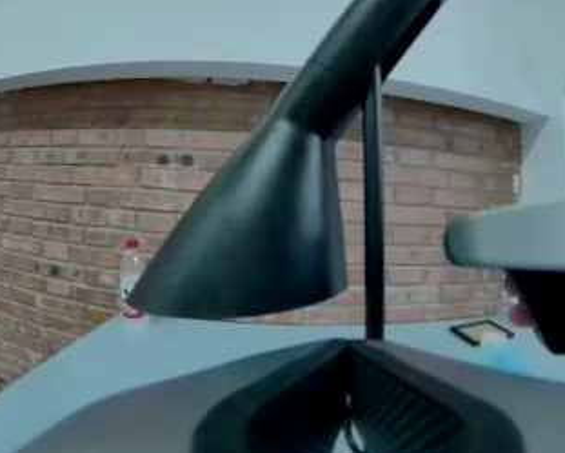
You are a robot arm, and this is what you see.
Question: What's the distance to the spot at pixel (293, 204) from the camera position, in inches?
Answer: 5.1 in

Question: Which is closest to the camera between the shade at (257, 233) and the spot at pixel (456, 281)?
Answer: the shade at (257, 233)

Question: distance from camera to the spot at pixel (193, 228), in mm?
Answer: 145 mm

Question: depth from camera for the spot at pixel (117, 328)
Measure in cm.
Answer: 68.4 cm

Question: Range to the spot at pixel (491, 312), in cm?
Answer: 73.3 cm

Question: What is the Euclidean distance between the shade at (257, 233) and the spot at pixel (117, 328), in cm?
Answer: 75.0 cm

